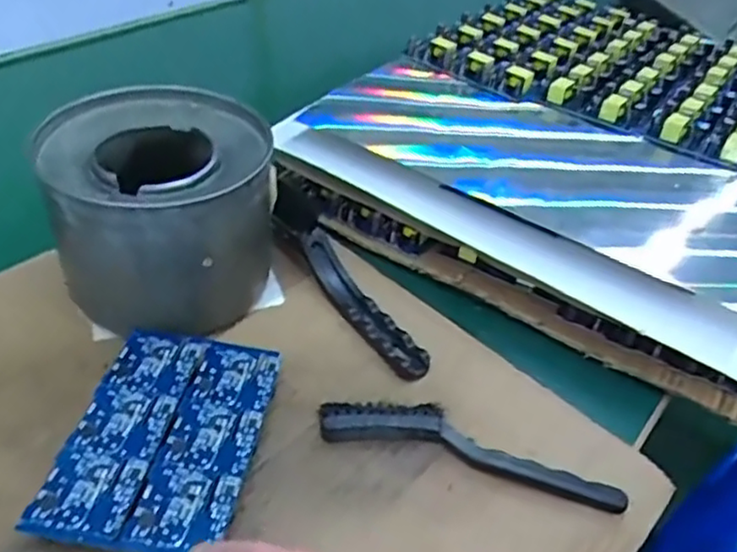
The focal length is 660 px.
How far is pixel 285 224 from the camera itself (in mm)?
489

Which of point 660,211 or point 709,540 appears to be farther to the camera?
point 709,540

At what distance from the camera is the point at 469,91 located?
2.001 feet

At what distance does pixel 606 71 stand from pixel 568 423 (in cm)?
37.5

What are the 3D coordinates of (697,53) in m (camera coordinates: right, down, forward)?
(0.345, -0.233, 0.690)

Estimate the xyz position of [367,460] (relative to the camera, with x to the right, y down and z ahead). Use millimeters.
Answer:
(-1, 104, 370)

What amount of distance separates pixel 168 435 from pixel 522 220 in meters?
0.274

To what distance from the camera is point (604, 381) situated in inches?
17.39

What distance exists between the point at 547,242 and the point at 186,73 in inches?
34.22

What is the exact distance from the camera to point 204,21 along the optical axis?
1.053 metres

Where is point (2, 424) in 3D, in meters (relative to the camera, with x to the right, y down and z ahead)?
(-0.209, 0.085, 0.375)

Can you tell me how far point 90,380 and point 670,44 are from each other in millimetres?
645

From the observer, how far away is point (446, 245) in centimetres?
50.0

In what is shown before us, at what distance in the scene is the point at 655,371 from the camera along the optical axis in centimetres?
43.7

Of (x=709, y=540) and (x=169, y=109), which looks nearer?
(x=169, y=109)

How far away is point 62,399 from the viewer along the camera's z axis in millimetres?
388

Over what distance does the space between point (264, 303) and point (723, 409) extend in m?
0.310

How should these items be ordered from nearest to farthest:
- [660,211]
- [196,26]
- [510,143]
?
[660,211] < [510,143] < [196,26]

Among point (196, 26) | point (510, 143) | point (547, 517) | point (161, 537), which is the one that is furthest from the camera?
point (196, 26)

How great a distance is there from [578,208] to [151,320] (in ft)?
0.982

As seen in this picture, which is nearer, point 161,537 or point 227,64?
point 161,537

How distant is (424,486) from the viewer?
36.1 cm

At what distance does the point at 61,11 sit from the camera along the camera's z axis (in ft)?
2.945
